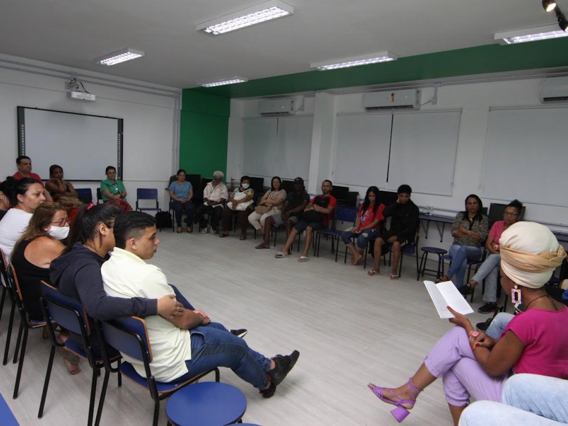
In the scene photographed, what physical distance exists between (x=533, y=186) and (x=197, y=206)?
231 inches

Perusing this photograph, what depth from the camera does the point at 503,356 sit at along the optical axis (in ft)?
5.13

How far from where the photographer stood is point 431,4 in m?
3.29

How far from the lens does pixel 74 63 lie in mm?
6564

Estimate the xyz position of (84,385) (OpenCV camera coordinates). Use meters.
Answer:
(-1.23, 1.06, 2.37)

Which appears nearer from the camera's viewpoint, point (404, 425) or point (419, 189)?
point (404, 425)

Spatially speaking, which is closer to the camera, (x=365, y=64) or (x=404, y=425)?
(x=404, y=425)

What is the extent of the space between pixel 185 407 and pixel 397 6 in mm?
3530

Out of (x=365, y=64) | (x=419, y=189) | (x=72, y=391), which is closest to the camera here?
(x=72, y=391)

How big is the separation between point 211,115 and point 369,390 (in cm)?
772

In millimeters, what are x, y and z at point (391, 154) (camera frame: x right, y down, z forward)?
(1901, -1033, 6679)

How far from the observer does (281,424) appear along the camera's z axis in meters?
2.06

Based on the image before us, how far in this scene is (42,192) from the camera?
3.19 meters

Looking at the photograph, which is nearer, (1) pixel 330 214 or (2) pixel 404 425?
(2) pixel 404 425

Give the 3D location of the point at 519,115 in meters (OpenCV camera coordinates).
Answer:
(3.34, -1.39, 5.33)

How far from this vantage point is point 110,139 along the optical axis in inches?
298

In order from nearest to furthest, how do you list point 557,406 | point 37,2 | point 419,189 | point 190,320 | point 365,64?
point 557,406
point 190,320
point 37,2
point 365,64
point 419,189

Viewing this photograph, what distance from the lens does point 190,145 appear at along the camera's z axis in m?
8.67

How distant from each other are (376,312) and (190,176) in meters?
5.77

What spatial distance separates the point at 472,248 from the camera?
446cm

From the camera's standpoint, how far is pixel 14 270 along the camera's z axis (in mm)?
2277

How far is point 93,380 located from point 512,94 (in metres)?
6.03

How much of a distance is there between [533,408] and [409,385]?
0.69 meters
